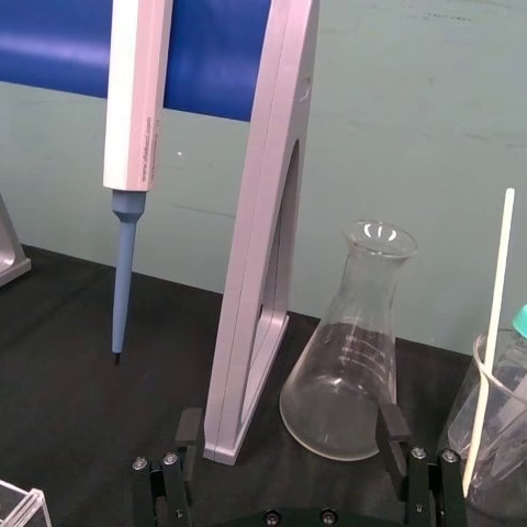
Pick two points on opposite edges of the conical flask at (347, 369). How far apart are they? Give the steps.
True size ≈ 15.6 cm
Edge pixels: (317, 453), (400, 229)
Size in pixels = √((400 - 317)² + (453 - 229)²) = 239 px
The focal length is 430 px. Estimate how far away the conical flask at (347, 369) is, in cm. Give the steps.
Depth = focal length · true size / size in pixels = 430 · 15.6 / 239 = 28.1 cm
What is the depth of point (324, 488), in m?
0.270
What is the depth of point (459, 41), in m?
0.505
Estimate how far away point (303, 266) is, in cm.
69.6
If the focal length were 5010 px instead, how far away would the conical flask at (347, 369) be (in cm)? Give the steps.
Depth = focal length · true size / size in pixels = 5010 · 15.6 / 239 = 327.0 cm
